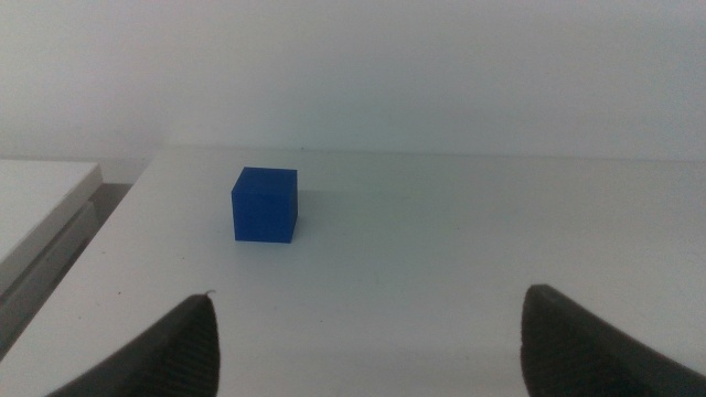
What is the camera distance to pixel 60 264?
1.602ft

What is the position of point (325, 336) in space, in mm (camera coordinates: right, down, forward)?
(-23, 97, 356)

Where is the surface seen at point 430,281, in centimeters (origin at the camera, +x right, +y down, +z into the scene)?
(6.0, 6.7, 41.4)

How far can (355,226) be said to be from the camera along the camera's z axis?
48.3cm

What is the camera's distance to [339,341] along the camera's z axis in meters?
0.352

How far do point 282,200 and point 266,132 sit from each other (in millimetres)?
219

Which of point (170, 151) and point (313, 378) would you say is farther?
point (170, 151)

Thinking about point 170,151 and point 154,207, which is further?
point 170,151

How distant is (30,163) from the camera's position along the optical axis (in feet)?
1.870

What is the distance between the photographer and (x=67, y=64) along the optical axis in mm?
581

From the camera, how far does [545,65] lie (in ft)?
1.947

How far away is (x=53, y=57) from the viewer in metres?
0.576

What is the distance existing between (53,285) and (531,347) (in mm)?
492

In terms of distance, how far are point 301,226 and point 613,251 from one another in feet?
0.955

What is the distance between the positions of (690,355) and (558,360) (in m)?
0.326

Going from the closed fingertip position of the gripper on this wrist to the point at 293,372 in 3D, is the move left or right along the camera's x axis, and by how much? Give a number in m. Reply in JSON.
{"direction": "left", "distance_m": 0.046}

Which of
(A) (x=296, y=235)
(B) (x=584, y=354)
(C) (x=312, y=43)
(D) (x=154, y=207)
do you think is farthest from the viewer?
(C) (x=312, y=43)

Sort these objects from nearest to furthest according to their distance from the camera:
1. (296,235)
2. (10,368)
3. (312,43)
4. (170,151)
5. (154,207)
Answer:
(10,368) < (296,235) < (154,207) < (312,43) < (170,151)

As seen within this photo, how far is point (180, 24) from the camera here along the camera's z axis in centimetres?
56.0

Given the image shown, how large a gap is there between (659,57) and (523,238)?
1.009 feet

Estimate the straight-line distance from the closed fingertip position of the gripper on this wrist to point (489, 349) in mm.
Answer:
260

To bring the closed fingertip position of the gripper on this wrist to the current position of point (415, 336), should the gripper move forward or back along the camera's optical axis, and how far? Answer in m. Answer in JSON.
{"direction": "forward", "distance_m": 0.240}

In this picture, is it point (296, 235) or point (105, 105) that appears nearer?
point (296, 235)

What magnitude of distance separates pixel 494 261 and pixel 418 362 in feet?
0.464

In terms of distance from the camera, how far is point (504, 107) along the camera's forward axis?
61.8 centimetres

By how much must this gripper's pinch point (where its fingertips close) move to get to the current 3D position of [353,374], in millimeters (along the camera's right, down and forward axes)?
(-7, 85, 209)

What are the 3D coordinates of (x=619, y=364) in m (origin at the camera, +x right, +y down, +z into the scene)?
(0.042, 0.026, 0.080)
